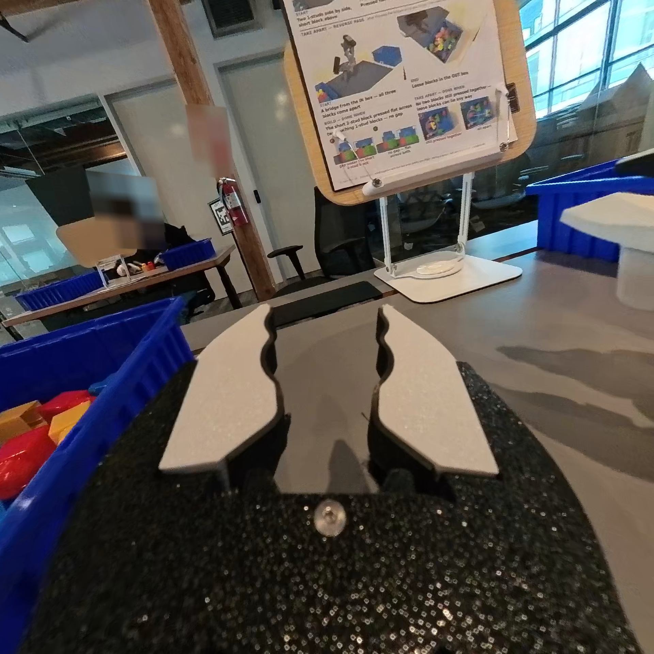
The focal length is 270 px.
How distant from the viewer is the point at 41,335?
327mm

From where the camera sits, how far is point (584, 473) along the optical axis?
15.1 cm

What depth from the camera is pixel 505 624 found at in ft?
0.127

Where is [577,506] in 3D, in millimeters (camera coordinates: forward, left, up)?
(55, -51, -36)

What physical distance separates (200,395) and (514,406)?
0.216 metres

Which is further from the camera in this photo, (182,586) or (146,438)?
(146,438)

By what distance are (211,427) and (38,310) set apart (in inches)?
83.46

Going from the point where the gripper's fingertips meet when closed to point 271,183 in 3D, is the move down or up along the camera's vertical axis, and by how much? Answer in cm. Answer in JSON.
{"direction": "up", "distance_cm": 179.3}

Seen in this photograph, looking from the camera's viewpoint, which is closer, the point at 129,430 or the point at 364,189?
the point at 129,430

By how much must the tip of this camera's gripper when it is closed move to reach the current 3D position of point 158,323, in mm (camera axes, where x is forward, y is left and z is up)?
(125, 166, -5)

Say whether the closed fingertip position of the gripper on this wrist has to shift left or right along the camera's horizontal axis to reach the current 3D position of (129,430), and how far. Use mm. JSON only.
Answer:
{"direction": "left", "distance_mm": 50}

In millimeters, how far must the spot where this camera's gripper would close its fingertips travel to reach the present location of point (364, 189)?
317

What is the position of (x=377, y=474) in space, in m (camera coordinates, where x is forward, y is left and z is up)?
(0.181, -0.034, -0.097)

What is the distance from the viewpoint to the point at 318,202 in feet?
5.761

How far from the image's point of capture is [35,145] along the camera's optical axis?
9.975 ft

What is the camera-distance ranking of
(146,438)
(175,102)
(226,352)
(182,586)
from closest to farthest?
(182,586) → (146,438) → (226,352) → (175,102)

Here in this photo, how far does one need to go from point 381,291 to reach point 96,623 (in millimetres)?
467

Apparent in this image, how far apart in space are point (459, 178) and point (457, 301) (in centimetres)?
370.0

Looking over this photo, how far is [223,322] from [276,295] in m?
1.146

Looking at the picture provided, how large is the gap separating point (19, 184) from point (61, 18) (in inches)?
66.92

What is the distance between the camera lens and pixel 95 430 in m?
0.138

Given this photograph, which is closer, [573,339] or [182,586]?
[182,586]

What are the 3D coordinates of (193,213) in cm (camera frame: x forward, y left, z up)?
(342.8, 166.2, 141.5)

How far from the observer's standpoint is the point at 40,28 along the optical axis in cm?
257.0

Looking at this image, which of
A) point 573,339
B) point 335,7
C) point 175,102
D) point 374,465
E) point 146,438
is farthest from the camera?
point 175,102

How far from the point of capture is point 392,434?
0.226ft

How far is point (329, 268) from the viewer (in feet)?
5.968
